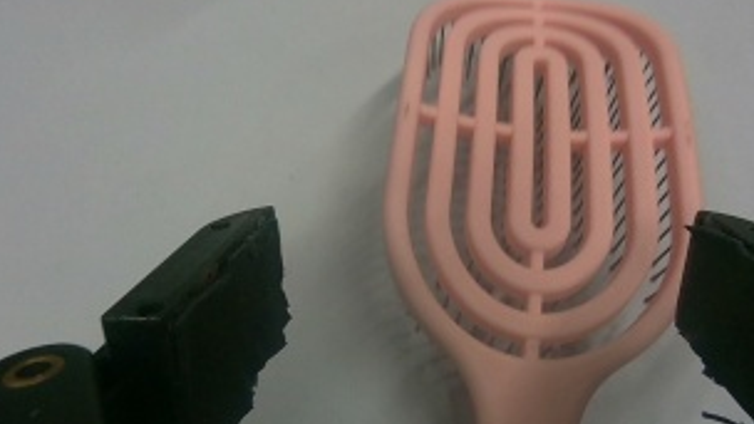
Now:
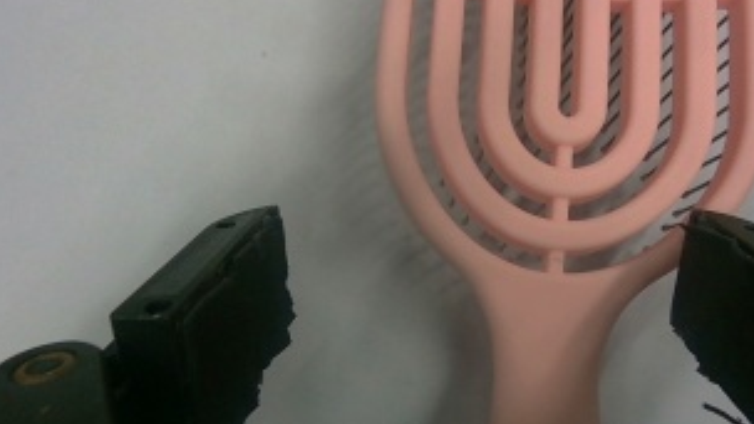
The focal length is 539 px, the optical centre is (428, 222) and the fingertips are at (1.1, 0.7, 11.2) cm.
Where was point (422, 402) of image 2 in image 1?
out of view
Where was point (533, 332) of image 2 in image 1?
[515, 412]
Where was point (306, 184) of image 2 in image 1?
[318, 282]
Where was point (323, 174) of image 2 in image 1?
[333, 275]
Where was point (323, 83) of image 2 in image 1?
[338, 201]
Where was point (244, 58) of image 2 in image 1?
[273, 178]
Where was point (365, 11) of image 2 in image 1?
[377, 147]
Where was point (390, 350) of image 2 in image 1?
out of view
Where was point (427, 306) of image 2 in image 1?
[422, 401]
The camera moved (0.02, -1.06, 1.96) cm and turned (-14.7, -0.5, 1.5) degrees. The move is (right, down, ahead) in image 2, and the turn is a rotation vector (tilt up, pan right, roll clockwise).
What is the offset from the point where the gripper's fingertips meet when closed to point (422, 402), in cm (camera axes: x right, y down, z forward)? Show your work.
Same point in image 1: out of view, so can't triangulate
Depth by eye ≈ 12.0 cm
Right of the camera = (x − centre x) × depth / focal length = (422 − 428) × 12.0 / 539 = -0.1 cm
Down from the camera = (y − centre y) × depth / focal length = (402 − 222) × 12.0 / 539 = 4.0 cm
From the fingertips = (right, down, depth) − fingertips = (-0.1, 4.0, 12.0) − (1.1, 0.7, 11.2) = (-1.2, 3.3, 0.8) cm
Would closing now pinch that exact spot? no
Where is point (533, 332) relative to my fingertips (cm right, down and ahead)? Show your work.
Same point in image 1: (515, 412)
Lens distortion: small
Corrected for the turn = (515, 412) rotated by (14.7, 0.5, -1.5) degrees = (518, 264)
Parallax in y = 264 − 332 = -68 px
Pixels from centre = 264 − 222 = 42 px
Depth = (focal length × move down − pixels from centre × move ahead) / parallax = (539 × (-1.06) − 42 × 1.96) / (-68) = (-571.34 − 82.32) / (-68) = -653.66 / (-68) = 9.6 cm
Right of the camera = (x − centre x) × depth / focal length = (533 − 428) × 9.6 / 539 = 1.9 cm
Down from the camera = (y − centre y) × depth / focal length = (332 − 222) × 9.6 / 539 = 2.0 cm
From the fingertips = (right, down, depth) − fingertips = (1.9, 2.0, 9.6) − (1.1, 0.7, 11.2) = (0.8, 1.3, -1.6) cm
Would closing now pinch that exact spot? yes
